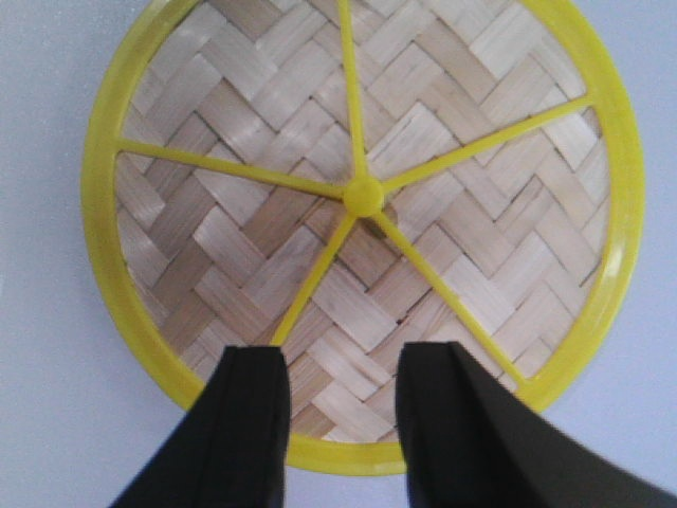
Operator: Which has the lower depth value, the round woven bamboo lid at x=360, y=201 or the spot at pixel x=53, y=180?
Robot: round woven bamboo lid at x=360, y=201
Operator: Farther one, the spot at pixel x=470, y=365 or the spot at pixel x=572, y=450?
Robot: spot at pixel x=470, y=365
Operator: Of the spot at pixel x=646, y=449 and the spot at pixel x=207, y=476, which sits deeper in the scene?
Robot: spot at pixel x=646, y=449
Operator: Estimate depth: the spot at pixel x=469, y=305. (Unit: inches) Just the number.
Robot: 7.5
